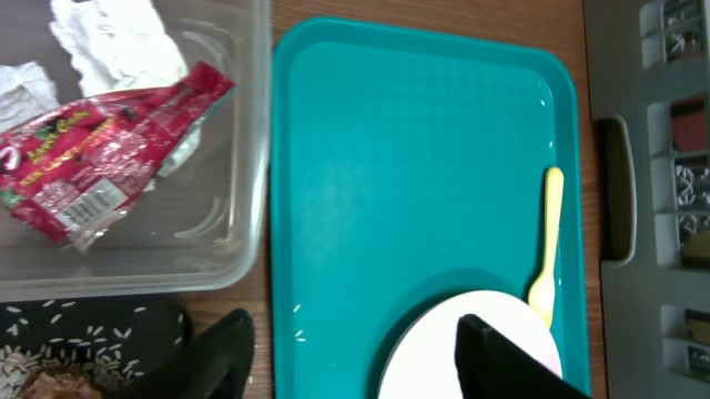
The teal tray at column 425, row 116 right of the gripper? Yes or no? Yes
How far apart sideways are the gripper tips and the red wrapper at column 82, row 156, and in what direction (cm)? About 15.4 cm left.
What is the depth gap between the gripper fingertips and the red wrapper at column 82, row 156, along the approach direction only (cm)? Estimated 12.1 cm.
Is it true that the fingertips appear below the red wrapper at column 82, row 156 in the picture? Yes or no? Yes.
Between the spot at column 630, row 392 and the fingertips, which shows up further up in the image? The fingertips are further up in the image.
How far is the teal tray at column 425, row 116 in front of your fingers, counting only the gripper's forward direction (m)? Roughly 0.249 m ahead of the tips.
